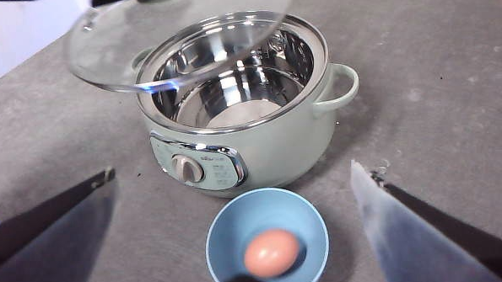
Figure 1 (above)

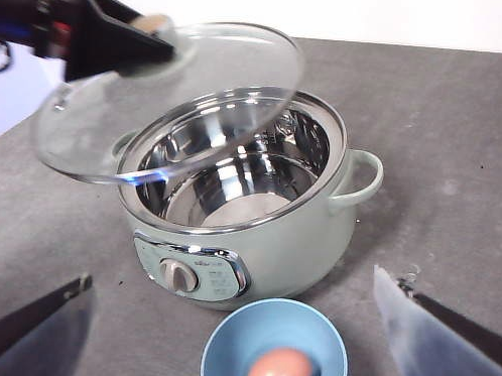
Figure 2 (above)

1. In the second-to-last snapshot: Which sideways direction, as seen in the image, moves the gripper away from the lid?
Right
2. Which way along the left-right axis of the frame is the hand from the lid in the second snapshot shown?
Right
